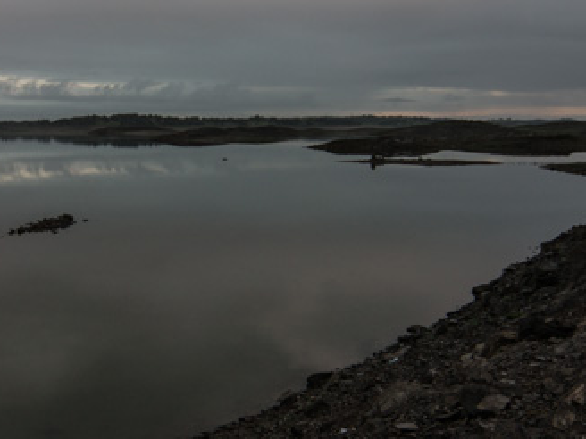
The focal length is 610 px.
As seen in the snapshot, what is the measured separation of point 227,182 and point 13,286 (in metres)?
52.4

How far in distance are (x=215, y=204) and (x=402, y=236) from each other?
21.0 meters

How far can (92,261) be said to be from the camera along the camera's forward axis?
107 ft

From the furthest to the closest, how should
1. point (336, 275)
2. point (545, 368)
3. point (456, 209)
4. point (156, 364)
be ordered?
point (456, 209) > point (336, 275) > point (156, 364) > point (545, 368)

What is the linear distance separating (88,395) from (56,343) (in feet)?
14.0

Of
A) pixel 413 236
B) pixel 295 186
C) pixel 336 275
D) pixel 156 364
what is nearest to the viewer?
pixel 156 364

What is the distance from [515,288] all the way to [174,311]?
12.7 m

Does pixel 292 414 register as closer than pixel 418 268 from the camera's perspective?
Yes

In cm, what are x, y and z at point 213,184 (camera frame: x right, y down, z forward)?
(-1009, -421, 7570)

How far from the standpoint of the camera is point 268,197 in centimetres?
6370

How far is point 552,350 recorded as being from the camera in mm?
14895

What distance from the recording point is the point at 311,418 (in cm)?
1401

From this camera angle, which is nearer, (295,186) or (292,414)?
(292,414)

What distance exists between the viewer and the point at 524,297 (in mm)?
22734

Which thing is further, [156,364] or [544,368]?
[156,364]

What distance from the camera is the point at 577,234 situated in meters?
35.5

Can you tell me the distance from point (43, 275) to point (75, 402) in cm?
1526

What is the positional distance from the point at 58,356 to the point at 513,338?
13.1 m

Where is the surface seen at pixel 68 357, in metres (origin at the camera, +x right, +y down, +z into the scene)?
(-7.15, 4.44, 18.33)

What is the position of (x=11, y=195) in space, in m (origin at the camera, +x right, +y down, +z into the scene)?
(-30.22, -2.69, 61.73)

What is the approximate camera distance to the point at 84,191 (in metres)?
66.1

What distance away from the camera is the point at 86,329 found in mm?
21119

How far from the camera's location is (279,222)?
4798cm
